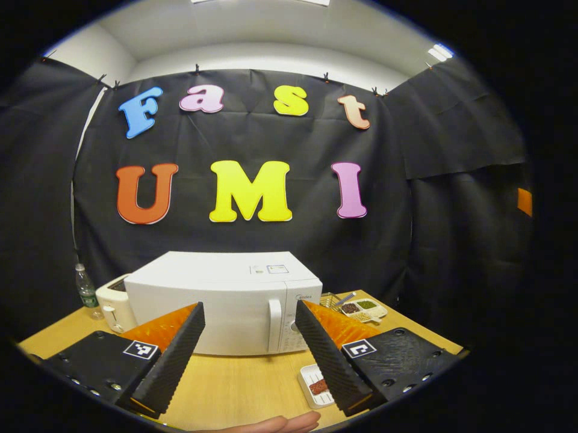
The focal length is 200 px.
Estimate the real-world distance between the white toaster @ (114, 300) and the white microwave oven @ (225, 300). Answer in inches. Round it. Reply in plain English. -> The white microwave oven @ (225, 300) lies at a distance from the white toaster @ (114, 300) of about 11 inches.
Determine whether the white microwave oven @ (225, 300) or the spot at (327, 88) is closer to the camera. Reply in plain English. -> Comparing how far the white microwave oven @ (225, 300) and the spot at (327, 88) are from the camera, the nearer is the white microwave oven @ (225, 300).
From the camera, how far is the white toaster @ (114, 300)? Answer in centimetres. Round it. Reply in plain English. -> The z-distance from the camera to the white toaster @ (114, 300) is 25 centimetres.
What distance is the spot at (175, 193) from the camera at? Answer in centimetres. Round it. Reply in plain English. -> The range from the camera to the spot at (175, 193) is 64 centimetres.
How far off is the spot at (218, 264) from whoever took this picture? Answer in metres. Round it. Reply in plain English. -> The spot at (218, 264) is at a depth of 0.41 metres.
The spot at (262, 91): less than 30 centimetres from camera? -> no
